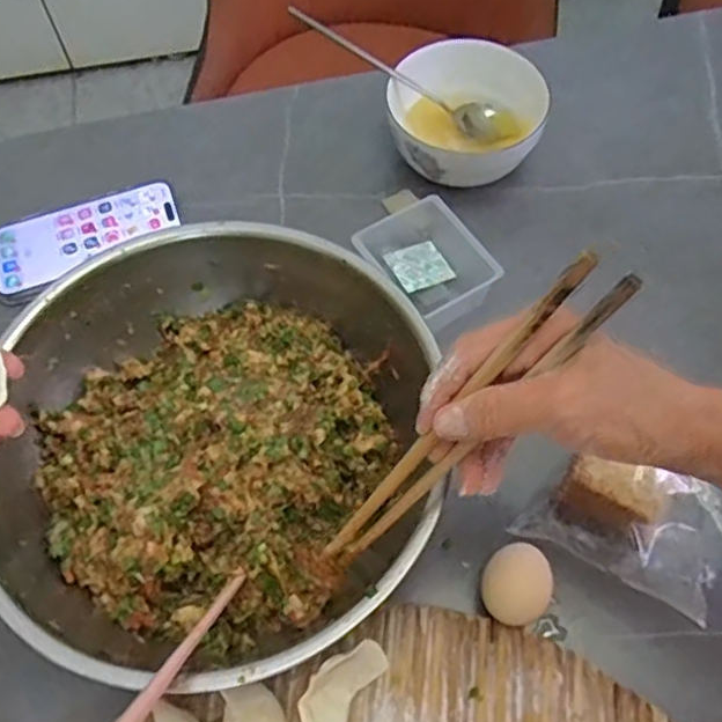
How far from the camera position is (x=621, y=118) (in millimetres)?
634

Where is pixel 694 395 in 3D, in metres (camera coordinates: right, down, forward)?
(0.143, 0.015, 0.300)

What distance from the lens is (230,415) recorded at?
430 mm

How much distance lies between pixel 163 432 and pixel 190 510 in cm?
5.1

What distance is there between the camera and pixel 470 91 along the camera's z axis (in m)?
0.609

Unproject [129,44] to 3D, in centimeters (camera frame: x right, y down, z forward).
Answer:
(-55.7, -75.9, 168.6)

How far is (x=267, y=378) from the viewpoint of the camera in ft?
1.451

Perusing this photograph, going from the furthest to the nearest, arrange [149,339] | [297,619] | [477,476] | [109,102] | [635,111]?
[109,102]
[635,111]
[149,339]
[297,619]
[477,476]

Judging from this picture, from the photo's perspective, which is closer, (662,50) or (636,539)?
(636,539)

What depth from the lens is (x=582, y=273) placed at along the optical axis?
28.1 centimetres

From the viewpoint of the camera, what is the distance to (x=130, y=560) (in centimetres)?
39.1

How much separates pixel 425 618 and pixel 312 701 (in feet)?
0.264

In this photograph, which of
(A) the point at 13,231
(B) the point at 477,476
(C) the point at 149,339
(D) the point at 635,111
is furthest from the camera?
(D) the point at 635,111

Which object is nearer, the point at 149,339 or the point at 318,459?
the point at 318,459

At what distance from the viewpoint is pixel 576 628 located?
44.5 cm

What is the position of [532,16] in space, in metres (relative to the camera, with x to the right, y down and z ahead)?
(0.234, -0.469, 0.952)

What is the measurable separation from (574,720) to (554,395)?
20.8 centimetres

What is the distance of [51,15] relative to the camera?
1600 millimetres

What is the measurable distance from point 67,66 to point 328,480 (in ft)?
5.317

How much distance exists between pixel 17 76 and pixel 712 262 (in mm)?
1695

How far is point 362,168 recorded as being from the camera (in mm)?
610

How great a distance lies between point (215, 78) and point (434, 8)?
33.6 cm

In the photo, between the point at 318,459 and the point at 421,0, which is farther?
the point at 421,0
